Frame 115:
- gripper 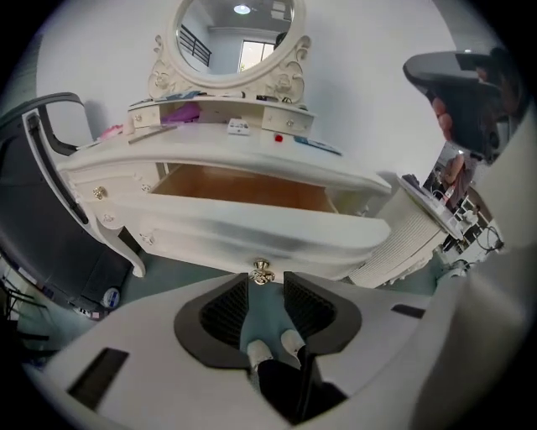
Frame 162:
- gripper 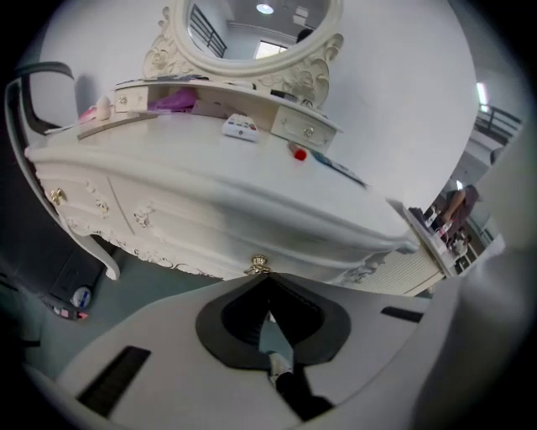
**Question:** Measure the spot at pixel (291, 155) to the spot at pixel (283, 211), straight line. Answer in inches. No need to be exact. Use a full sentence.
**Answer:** The real-world distance between the spot at pixel (291, 155) and the spot at pixel (283, 211) is approximately 5 in.

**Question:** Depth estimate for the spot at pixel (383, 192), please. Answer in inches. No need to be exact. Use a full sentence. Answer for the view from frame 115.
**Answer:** The spot at pixel (383, 192) has a depth from the camera of 8 in.

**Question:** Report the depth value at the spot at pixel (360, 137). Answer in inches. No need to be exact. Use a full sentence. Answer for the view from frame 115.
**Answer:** From where the picture was taken, the spot at pixel (360, 137) is about 20 in away.

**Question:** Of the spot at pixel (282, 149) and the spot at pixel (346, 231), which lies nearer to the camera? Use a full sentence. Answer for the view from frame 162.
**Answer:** Measured from the camera, the closer of the spot at pixel (282, 149) and the spot at pixel (346, 231) is the spot at pixel (346, 231).

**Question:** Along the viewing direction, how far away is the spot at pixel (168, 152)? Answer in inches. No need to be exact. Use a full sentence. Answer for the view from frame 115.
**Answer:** From the lens, the spot at pixel (168, 152) is about 6 in away.

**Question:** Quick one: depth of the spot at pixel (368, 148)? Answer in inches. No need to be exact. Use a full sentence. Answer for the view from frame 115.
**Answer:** The spot at pixel (368, 148) appears at a camera distance of 21 in.

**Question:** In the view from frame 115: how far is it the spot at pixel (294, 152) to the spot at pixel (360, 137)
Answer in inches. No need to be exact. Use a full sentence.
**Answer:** As the crow flies, the spot at pixel (294, 152) to the spot at pixel (360, 137) is 23 in.

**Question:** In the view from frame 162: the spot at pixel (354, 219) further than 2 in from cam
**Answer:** yep

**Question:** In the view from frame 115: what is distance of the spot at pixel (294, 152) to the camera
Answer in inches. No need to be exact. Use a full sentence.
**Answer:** The depth at the spot at pixel (294, 152) is 8 in.

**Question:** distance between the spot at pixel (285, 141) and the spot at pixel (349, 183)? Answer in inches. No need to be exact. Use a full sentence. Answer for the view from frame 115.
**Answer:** distance from the spot at pixel (285, 141) to the spot at pixel (349, 183) is roughly 7 in

